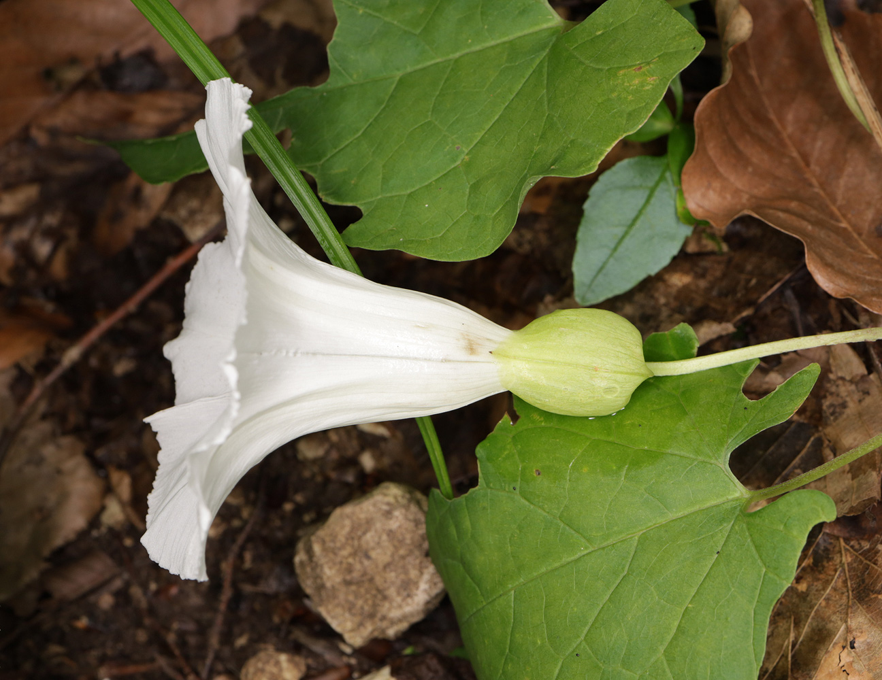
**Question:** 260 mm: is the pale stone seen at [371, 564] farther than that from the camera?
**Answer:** nope

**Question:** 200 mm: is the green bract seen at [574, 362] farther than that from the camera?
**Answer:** nope

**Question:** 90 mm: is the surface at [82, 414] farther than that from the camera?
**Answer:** yep

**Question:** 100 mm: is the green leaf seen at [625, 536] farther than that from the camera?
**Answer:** yep

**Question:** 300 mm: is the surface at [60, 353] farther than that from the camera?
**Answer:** nope

